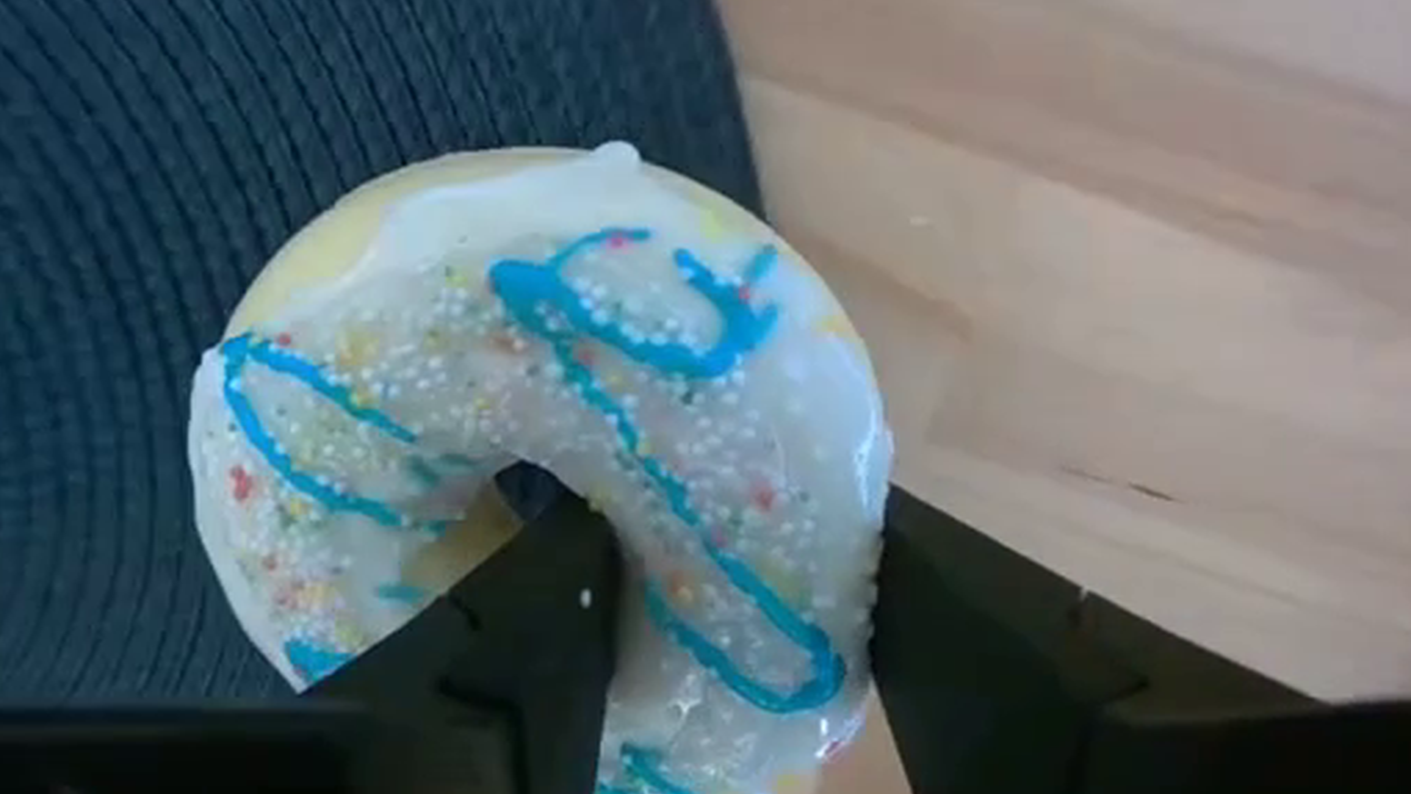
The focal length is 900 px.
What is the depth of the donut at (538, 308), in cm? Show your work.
Physical size ≈ 7.2 cm
Edges: (242, 303), (867, 624)
Size in pixels = √((867 - 242)² + (624 - 303)²) = 703 px
Distance from the camera = focal length · physical size / size in pixels = 900 · 7.2 / 703 = 9.2 cm
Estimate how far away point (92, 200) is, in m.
0.112
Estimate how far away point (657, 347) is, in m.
0.084
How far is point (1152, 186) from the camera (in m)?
0.110
